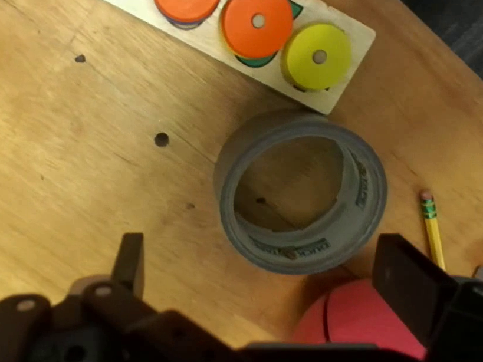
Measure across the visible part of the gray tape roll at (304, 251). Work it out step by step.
Real size ~ 9.0 cm
Edge pixels: (219, 207), (384, 174)
Apparent size = sqrt((384 - 219)**2 + (207 - 174)**2) = 168 px
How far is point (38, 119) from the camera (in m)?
0.277
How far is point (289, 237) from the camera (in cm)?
28.5
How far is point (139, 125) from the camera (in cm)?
27.7
